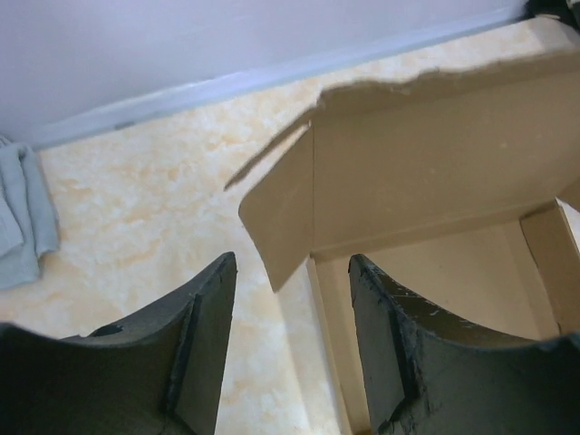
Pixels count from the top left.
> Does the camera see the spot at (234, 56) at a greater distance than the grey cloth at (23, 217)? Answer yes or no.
Yes.
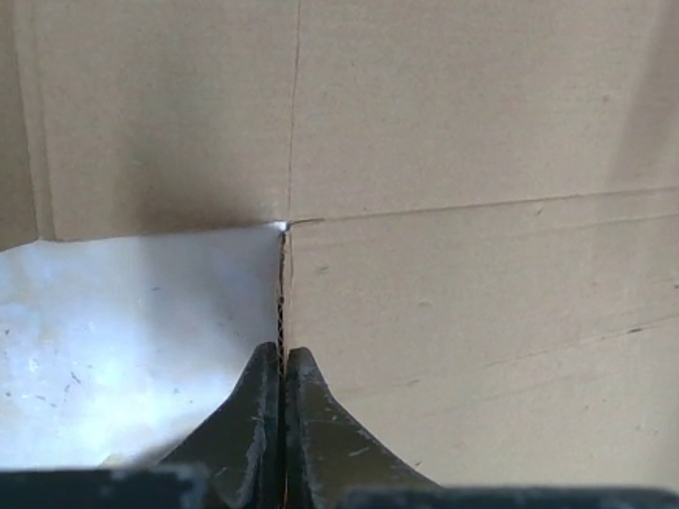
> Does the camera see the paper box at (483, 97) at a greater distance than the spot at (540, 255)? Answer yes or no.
No.
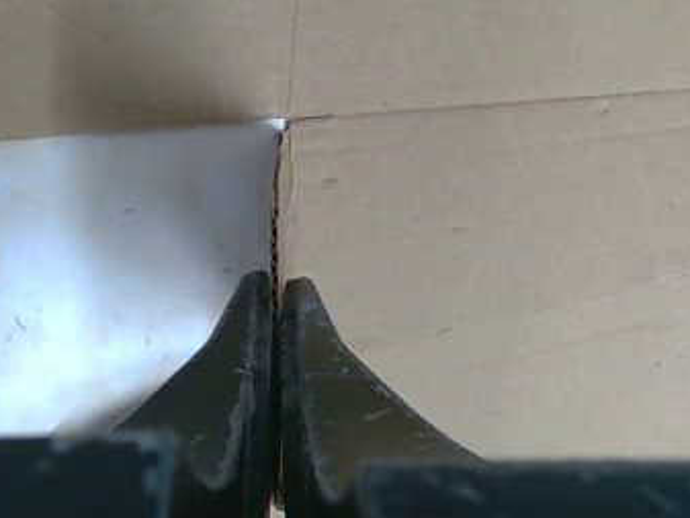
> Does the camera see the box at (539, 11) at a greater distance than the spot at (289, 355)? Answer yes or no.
Yes.
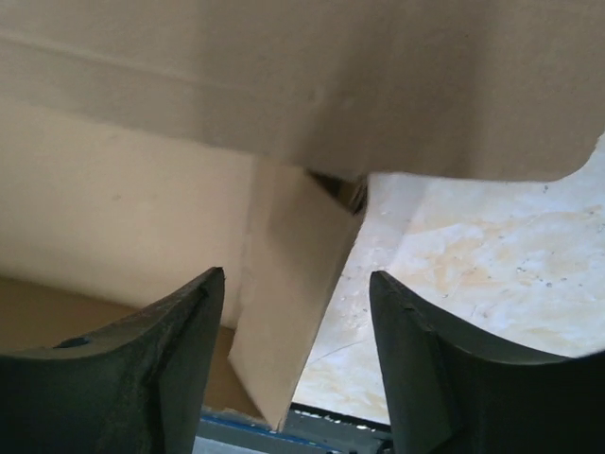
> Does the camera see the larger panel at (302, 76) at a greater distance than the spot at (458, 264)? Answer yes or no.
No.
